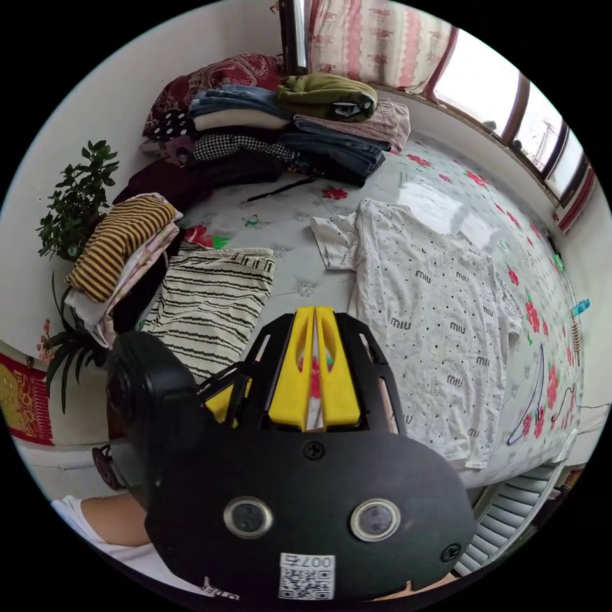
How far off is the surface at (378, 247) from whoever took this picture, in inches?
16.0
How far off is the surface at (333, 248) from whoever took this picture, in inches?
16.1
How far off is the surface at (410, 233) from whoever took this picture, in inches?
17.1
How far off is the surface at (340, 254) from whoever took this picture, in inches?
15.9
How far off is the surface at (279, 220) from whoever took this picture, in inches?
18.0
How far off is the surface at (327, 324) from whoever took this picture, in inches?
4.0
